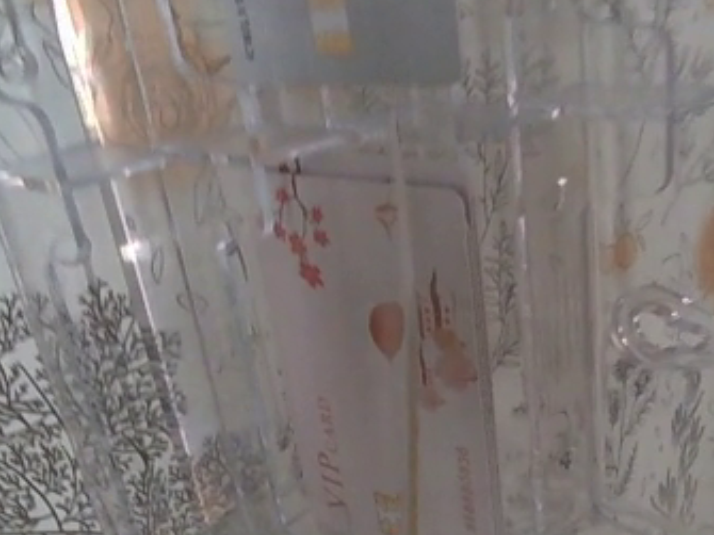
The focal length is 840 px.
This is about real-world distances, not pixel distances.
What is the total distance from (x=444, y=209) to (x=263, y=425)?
99 mm

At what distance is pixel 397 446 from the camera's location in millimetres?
166

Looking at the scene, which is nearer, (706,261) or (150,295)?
(150,295)

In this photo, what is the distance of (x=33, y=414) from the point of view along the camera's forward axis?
0.582 ft

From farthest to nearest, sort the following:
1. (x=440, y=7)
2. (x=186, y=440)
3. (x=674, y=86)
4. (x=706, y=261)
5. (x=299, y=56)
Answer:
(x=706, y=261), (x=674, y=86), (x=186, y=440), (x=299, y=56), (x=440, y=7)

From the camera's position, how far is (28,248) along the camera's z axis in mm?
171

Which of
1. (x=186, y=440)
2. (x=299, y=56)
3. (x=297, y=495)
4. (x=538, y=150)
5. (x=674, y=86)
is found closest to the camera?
(x=299, y=56)

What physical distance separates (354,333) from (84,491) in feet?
0.250

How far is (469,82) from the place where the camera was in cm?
23.3

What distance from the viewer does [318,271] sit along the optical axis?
164 mm

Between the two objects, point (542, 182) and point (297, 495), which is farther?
point (542, 182)

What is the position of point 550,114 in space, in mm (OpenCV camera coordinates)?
(59, -46, 255)

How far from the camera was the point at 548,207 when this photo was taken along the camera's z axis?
0.864 feet

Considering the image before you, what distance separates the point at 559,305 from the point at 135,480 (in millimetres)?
150

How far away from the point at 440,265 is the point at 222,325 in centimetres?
7.7

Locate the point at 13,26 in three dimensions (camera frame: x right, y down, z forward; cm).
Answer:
(-6.4, -4.5, 16.2)

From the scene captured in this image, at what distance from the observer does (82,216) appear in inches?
6.94

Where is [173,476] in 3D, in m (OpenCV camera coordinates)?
(-0.044, 0.051, 0.201)

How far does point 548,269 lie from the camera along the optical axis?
0.270 metres

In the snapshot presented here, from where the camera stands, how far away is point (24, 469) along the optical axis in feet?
0.585

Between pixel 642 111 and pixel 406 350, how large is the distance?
171 mm

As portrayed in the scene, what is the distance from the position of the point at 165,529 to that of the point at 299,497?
0.039 m

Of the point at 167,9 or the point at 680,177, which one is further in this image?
the point at 680,177
